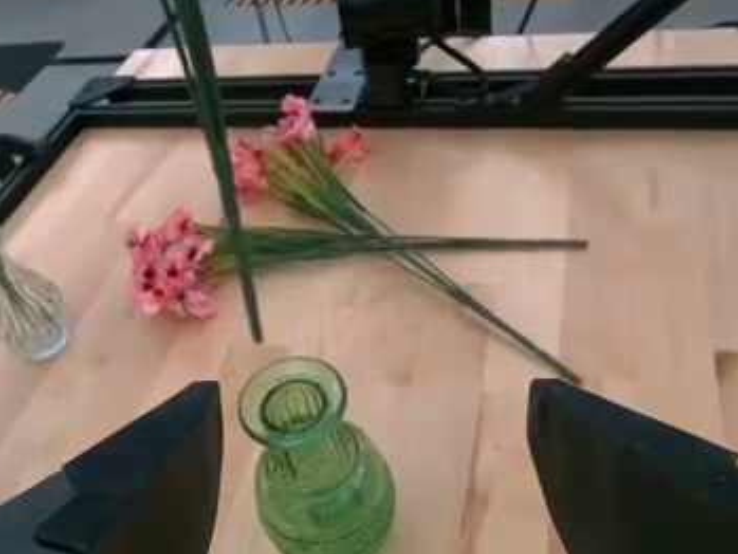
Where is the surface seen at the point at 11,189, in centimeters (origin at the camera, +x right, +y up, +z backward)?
(-37.9, 9.4, -69.8)

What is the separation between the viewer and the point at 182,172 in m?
0.704

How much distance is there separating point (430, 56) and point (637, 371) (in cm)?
45.5

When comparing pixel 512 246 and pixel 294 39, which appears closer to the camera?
pixel 512 246

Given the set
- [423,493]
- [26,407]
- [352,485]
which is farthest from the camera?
[26,407]

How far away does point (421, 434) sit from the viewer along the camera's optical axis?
44.4cm

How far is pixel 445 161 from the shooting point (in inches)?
25.79

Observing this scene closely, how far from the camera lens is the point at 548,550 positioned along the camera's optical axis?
0.381 metres

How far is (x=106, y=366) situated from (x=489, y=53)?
52.8 cm

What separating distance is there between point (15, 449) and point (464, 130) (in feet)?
1.608

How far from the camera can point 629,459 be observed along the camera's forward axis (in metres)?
0.080

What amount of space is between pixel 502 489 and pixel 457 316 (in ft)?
0.466

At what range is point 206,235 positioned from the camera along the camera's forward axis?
56.6cm

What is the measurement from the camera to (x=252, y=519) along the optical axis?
1.356ft

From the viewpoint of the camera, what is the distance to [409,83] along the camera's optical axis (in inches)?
27.15

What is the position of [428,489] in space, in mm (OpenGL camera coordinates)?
(35, -129, -416)

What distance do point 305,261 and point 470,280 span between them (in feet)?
0.454

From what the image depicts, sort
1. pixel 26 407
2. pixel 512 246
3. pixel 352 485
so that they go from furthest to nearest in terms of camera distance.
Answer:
pixel 512 246 > pixel 26 407 > pixel 352 485

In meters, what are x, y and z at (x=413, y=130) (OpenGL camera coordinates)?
(0.043, 0.147, -0.701)

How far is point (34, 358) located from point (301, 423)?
32.8cm

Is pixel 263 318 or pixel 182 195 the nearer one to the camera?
pixel 263 318

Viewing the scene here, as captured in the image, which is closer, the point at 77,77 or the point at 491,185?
the point at 491,185

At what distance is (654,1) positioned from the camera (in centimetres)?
57.1
